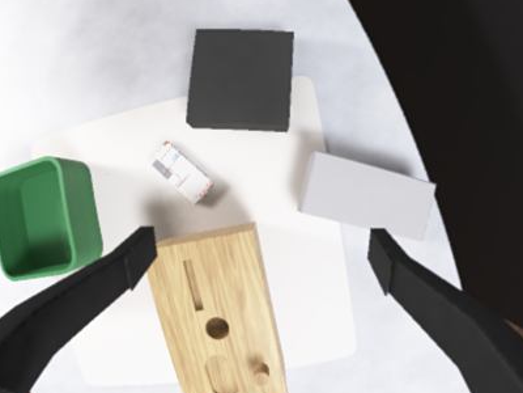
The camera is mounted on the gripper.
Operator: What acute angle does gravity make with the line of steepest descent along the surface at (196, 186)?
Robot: 90 degrees
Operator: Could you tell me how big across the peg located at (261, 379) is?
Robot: 0.012 m
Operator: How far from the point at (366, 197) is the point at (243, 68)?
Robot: 0.152 m
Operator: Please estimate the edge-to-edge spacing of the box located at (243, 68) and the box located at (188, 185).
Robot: 0.024 m
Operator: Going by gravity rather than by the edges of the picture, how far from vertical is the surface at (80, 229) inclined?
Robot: 0 degrees
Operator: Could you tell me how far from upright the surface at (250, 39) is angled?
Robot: 90 degrees
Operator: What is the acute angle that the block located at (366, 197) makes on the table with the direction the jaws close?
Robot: 13 degrees
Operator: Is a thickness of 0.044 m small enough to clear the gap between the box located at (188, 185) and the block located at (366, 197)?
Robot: yes
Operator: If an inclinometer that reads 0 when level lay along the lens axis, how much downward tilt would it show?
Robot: 89 degrees
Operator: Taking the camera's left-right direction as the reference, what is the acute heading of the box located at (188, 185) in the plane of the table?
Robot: 41 degrees
